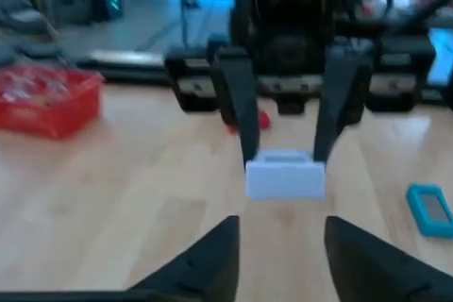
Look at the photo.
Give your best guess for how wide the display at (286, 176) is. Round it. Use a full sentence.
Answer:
A grasp on the display at (286, 176) requires a jaw opening of about 3 cm.
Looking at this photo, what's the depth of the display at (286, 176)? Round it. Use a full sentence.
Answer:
The distance from the camera to the display at (286, 176) is 13 cm.
